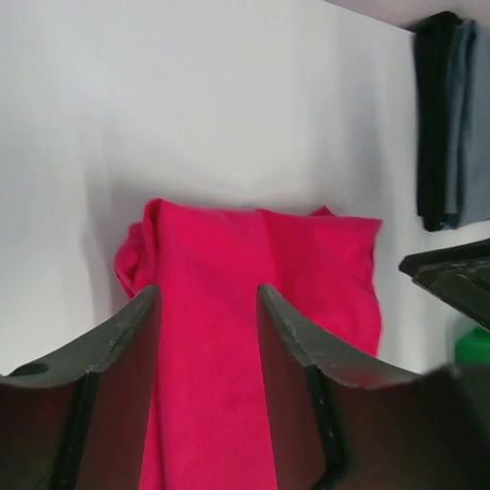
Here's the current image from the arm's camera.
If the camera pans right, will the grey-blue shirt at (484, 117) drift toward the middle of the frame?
yes
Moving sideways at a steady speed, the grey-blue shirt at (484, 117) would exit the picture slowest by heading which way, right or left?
left
